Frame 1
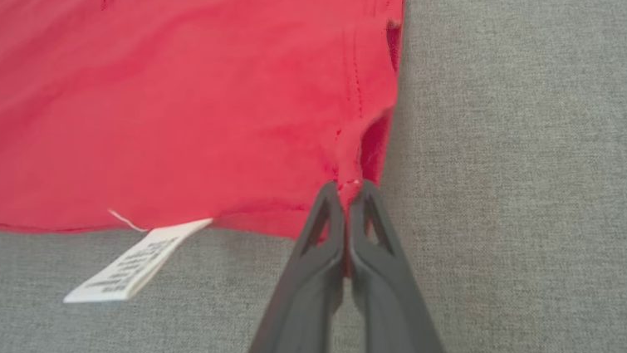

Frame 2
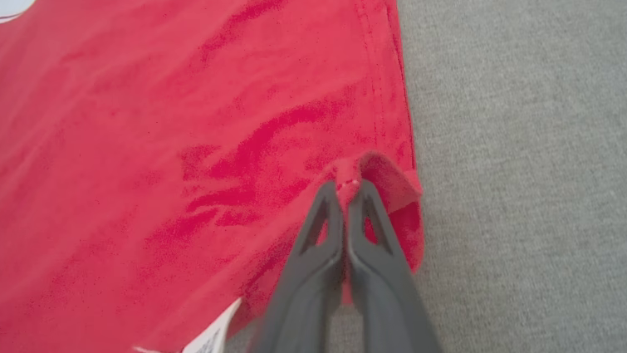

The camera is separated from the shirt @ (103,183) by 23.4 cm.
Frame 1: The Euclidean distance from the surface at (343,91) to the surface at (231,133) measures 5.9 cm.
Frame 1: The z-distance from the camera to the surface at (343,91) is 19.9 cm.
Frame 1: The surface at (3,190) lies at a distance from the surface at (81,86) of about 6.9 cm.
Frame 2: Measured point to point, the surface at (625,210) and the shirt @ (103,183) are 25.7 cm apart.
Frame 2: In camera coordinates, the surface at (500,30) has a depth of 21.3 cm.
